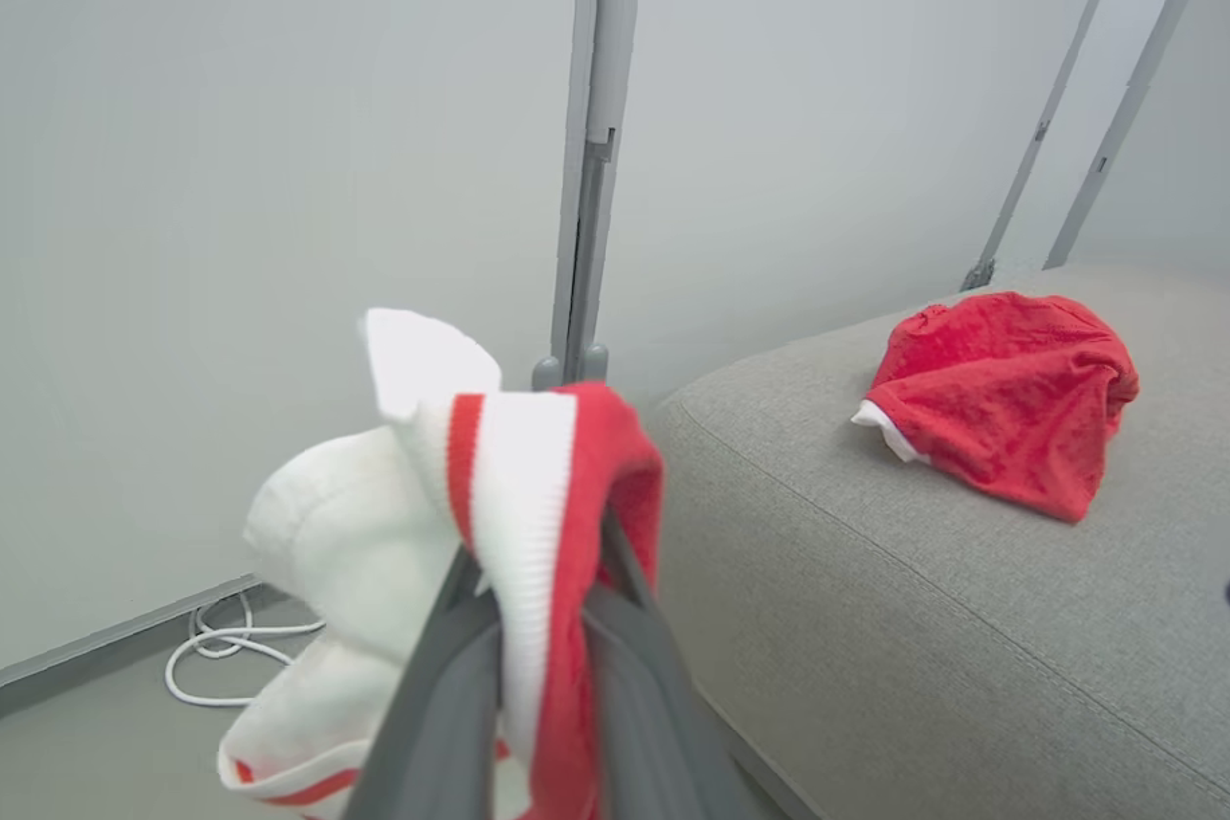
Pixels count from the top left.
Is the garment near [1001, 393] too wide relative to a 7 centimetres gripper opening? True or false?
true
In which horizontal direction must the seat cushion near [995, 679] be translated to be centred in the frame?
left
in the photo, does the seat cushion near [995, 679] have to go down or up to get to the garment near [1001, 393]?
up
